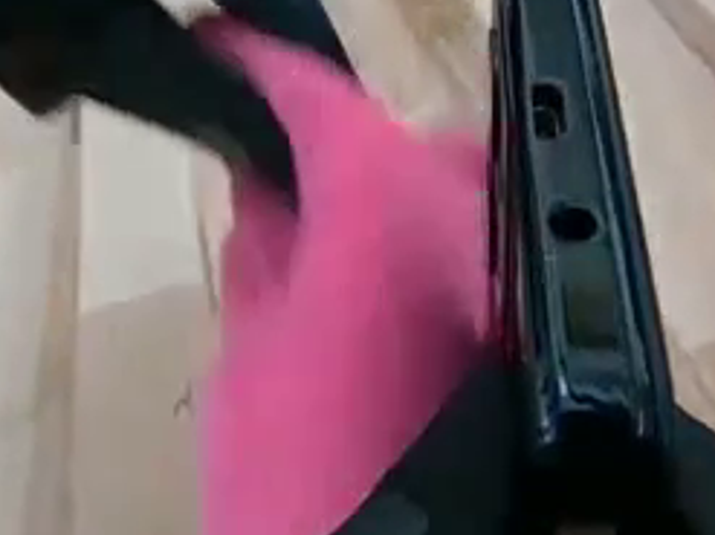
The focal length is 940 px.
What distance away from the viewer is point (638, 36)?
38.3 centimetres

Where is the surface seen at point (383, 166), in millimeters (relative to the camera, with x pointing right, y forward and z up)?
(5, 163, 17)

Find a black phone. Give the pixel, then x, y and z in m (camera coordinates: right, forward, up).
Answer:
(560, 221), at (0.019, 0.088, 0.004)

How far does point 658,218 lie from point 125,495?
0.613ft

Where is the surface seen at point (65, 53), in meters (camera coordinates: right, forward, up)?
(-0.052, 0.177, 0.039)

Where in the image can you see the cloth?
(334, 380)

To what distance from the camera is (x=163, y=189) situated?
1.246 feet

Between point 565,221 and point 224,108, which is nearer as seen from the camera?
point 565,221

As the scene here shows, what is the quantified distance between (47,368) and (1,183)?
11.6 centimetres

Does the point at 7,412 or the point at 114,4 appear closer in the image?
the point at 114,4

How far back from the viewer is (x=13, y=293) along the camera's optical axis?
13.89 inches

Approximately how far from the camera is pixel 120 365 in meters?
0.316

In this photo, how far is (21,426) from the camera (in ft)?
1.003

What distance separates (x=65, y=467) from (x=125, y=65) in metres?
0.155

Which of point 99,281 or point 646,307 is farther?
point 99,281

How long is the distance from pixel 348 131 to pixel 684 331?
0.488 ft

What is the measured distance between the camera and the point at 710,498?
69 mm

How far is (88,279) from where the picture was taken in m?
0.351

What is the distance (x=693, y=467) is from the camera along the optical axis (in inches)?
2.96
